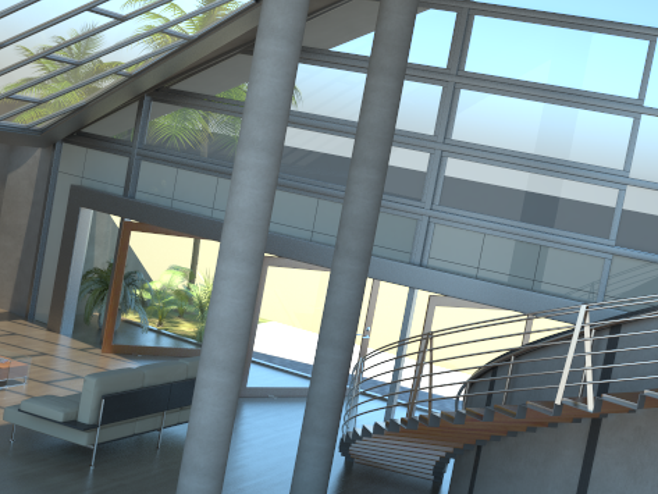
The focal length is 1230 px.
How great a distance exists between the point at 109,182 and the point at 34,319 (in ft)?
8.79

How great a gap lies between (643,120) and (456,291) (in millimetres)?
3173

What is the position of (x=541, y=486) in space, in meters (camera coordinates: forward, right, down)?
(11.25, 1.96, 2.21)

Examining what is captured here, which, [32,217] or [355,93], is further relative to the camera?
[32,217]

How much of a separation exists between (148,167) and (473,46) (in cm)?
543

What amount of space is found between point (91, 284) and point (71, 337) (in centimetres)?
150

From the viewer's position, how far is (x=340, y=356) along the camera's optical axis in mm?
12434

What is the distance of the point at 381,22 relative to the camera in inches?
480

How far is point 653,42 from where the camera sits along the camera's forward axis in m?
15.1

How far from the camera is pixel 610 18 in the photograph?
15306 millimetres

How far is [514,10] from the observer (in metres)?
15.7

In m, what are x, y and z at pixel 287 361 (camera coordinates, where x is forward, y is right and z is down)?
(17.40, -0.58, 1.61)

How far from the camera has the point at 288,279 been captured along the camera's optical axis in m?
17.1

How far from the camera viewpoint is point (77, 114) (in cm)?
1841

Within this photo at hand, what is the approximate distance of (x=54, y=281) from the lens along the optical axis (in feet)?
63.0

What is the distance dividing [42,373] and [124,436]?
355 cm

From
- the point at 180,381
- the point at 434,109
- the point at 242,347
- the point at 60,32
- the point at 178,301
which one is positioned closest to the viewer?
the point at 242,347

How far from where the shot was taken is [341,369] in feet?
40.9

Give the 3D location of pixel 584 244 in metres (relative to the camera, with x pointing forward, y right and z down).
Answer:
(15.38, 3.22, -0.04)

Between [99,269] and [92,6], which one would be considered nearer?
[92,6]

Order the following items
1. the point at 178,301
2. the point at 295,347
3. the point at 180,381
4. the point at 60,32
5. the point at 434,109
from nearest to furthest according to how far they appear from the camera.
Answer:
the point at 180,381, the point at 60,32, the point at 434,109, the point at 295,347, the point at 178,301

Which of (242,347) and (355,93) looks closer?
(242,347)

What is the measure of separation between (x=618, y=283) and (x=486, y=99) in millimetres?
2913
